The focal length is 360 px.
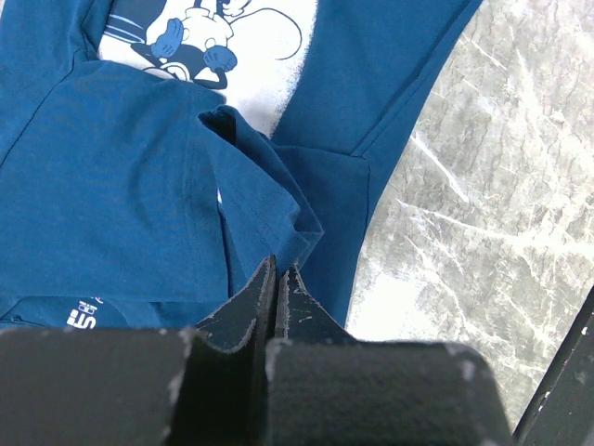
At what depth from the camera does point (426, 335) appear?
0.263 m

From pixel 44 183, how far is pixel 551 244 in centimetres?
37.6

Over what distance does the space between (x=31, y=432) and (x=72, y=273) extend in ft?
0.954

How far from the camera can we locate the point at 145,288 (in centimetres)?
26.8

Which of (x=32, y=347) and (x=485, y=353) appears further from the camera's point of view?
(x=485, y=353)

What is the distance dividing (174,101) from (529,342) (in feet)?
1.002

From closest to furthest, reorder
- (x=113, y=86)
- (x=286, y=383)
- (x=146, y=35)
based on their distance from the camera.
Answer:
(x=286, y=383) → (x=113, y=86) → (x=146, y=35)

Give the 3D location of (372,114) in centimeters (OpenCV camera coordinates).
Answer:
(5.4, -7.7, 25.4)

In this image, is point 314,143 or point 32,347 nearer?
point 32,347

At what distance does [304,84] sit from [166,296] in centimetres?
18.4

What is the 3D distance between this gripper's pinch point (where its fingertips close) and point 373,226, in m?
0.130

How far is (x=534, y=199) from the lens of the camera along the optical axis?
0.252 metres

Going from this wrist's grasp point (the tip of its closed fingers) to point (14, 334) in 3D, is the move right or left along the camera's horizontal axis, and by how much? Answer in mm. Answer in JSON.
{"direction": "left", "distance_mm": 21}

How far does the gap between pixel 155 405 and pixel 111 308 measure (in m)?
0.285

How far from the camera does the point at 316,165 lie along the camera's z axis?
255 millimetres

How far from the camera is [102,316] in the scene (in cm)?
28.1

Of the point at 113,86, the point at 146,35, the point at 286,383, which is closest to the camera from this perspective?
the point at 286,383

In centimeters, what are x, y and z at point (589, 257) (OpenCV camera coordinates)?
(20.5, 2.3, 25.1)

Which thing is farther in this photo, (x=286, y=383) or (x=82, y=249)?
(x=82, y=249)

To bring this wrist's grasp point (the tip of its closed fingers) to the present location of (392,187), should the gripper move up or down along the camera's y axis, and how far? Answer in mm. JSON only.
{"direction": "up", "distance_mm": 45}

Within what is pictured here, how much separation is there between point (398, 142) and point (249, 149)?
0.109 meters

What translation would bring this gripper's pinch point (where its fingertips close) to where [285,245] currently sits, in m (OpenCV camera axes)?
(0.002, -0.009, 0.001)

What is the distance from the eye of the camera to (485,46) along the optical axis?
0.818 feet

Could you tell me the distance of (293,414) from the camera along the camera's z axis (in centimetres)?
2.9

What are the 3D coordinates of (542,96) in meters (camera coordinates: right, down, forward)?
(0.170, -0.089, 0.248)

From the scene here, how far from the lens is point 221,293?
26.7cm

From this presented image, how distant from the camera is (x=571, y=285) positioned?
0.829 feet
